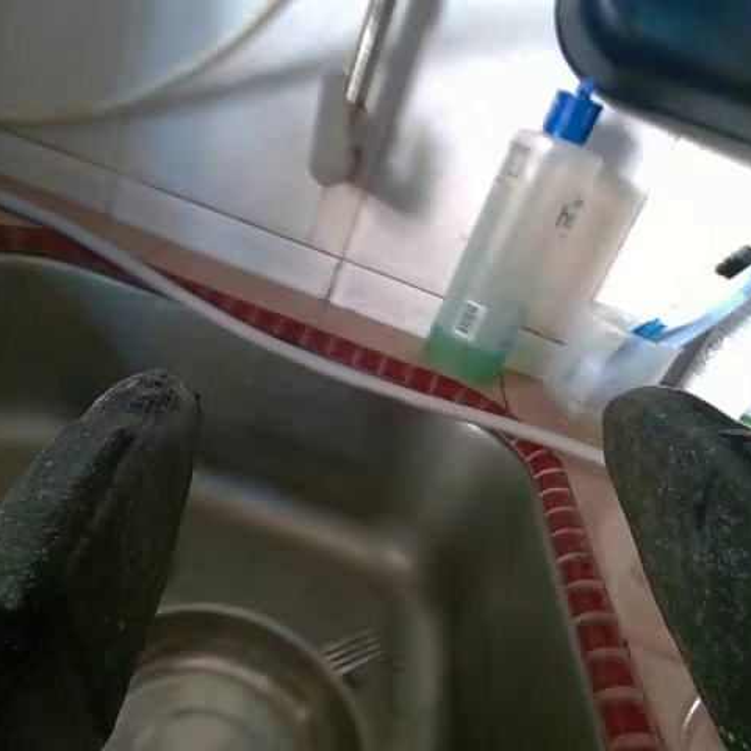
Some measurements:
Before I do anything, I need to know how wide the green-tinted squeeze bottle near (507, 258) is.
About 5.5 cm.

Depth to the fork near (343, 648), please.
About 40.7 cm.

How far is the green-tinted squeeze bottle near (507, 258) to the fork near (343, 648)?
About 28.4 cm.

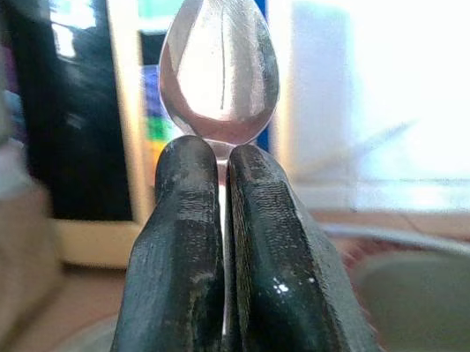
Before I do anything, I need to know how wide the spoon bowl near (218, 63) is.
About 4.5 cm.

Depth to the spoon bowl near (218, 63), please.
About 11.1 cm.

